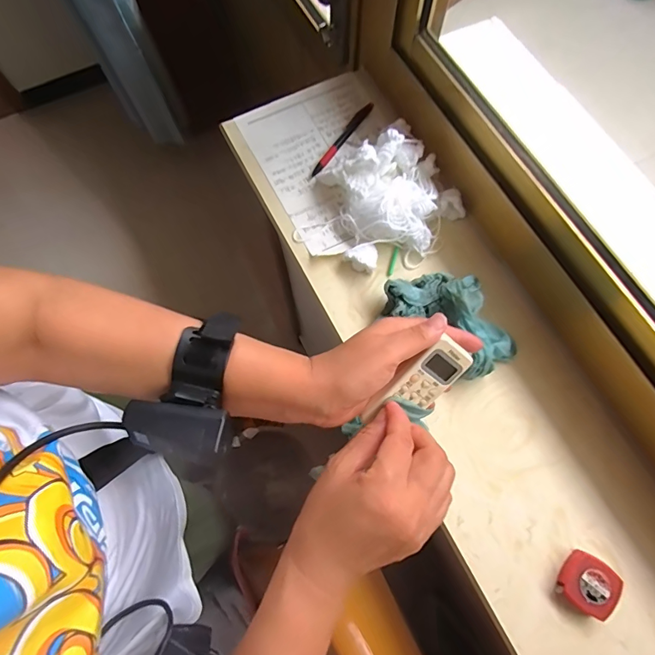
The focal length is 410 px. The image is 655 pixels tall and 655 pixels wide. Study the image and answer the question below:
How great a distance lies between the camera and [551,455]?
1.436 ft

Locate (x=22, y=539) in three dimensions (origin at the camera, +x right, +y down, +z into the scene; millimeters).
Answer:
(-147, 102, 199)

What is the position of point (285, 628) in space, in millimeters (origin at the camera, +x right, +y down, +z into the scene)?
(-27, 189, 259)

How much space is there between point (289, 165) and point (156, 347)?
0.359 metres

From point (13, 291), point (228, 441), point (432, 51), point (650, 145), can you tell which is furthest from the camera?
point (650, 145)

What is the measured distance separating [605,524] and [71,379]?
0.504 metres

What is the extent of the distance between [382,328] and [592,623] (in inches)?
13.99

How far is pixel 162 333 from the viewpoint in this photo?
11.21 inches

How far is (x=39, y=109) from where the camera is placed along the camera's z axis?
65.57 inches

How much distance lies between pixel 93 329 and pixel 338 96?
487mm

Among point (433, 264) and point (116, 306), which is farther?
point (433, 264)

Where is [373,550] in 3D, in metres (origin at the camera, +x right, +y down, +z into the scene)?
(0.029, 0.141, 0.262)

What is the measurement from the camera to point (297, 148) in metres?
0.560

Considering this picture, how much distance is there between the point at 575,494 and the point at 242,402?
1.190ft

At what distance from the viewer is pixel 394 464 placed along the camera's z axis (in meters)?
0.265

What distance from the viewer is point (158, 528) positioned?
0.409 meters

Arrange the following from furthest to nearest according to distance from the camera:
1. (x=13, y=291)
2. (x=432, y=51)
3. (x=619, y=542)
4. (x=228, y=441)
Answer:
(x=228, y=441) → (x=432, y=51) → (x=619, y=542) → (x=13, y=291)

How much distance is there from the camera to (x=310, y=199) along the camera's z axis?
1.754 feet

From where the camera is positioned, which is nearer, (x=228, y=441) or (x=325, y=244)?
(x=325, y=244)

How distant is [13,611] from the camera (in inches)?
7.11

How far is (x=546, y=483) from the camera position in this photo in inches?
16.88

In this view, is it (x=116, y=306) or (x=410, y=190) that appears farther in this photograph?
(x=410, y=190)

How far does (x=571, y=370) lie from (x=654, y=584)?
8.56 inches
